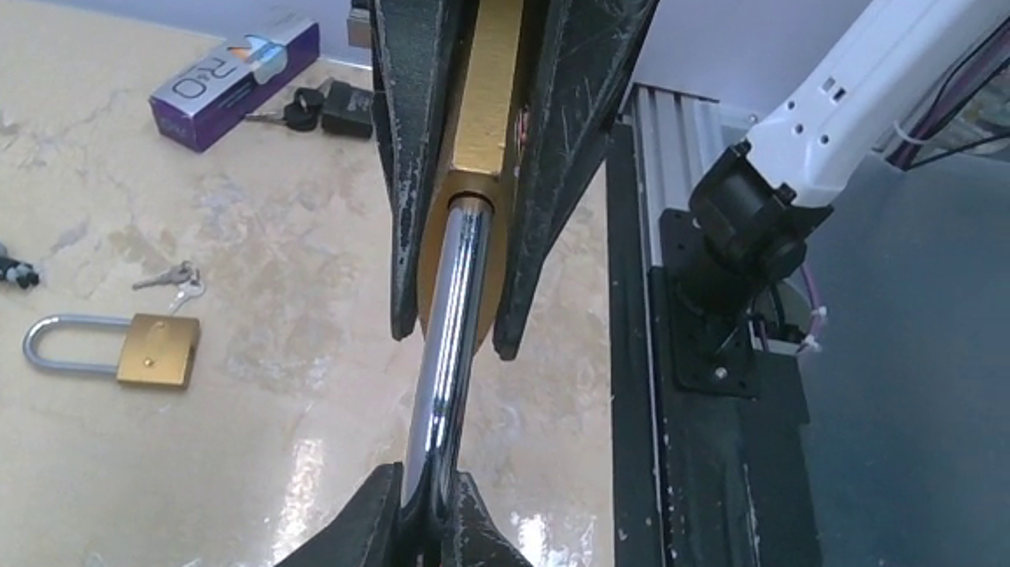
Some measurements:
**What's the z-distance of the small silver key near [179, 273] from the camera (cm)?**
53.3 centimetres.

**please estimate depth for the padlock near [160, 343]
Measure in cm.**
48.3 centimetres.

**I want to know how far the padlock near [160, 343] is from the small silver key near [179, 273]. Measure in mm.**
76 millimetres.

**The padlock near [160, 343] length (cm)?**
11.9 centimetres.

